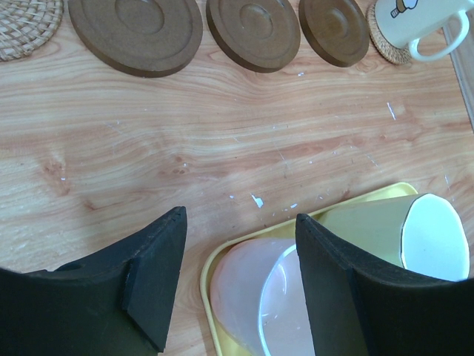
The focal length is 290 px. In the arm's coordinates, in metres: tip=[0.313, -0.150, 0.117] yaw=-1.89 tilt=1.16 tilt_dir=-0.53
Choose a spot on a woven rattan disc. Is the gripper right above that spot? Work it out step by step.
Woven rattan disc: at (28, 21)
Where the gripper would land: (185, 229)
Offset right in the picture: about -0.131 m
Offset up in the picture: about 0.141 m
Picture right, in the arm's axes = (cos(yaw), sin(yaw)) = (cos(-1.89), sin(-1.89)) = (-0.314, -0.949)
Picture up, in the arm's axes = (-sin(yaw), cos(yaw)) = (0.949, -0.314)
Move = offset right * picture right + offset up * picture up = -0.131 * (-0.314, -0.949) + 0.141 * (0.949, -0.314) = (0.175, 0.080) m
Goal = tip + move = (0.313, -0.150) + (0.175, 0.080) = (0.488, -0.070) m
Length of the move = sqrt(0.175^2 + 0.080^2) = 0.192 m
Lined up (within 0.02 m)? 0.192 >= 0.02, so no
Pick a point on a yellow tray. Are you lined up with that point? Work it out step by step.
Yellow tray: at (226, 345)
Where the gripper would land: (185, 229)
Offset right in the picture: about 0.039 m
Offset up in the picture: about -0.092 m
Picture right, in the arm's axes = (cos(yaw), sin(yaw)) = (cos(-1.89), sin(-1.89)) = (-0.314, -0.949)
Picture up, in the arm's axes = (-sin(yaw), cos(yaw)) = (0.949, -0.314)
Move = offset right * picture right + offset up * picture up = 0.039 * (-0.314, -0.949) + (-0.092) * (0.949, -0.314) = (-0.100, -0.008) m
Goal = tip + move = (0.313, -0.150) + (-0.100, -0.008) = (0.213, -0.158) m
Length of the move = sqrt((-0.100)^2 + (-0.008)^2) = 0.100 m
Lined up (within 0.02 m)? 0.100 >= 0.02, so no
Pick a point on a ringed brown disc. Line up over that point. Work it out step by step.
Ringed brown disc: at (142, 37)
Where the gripper would land: (185, 229)
Offset right in the picture: about -0.052 m
Offset up in the picture: about 0.155 m
Picture right, in the arm's axes = (cos(yaw), sin(yaw)) = (cos(-1.89), sin(-1.89)) = (-0.314, -0.949)
Picture up, in the arm's axes = (-sin(yaw), cos(yaw)) = (0.949, -0.314)
Move = offset right * picture right + offset up * picture up = -0.052 * (-0.314, -0.949) + 0.155 * (0.949, -0.314) = (0.163, 0.001) m
Goal = tip + move = (0.313, -0.150) + (0.163, 0.001) = (0.476, -0.149) m
Length of the move = sqrt(0.163^2 + 0.001^2) = 0.163 m
Already lined up (within 0.02 m)? 0.163 >= 0.02, so no
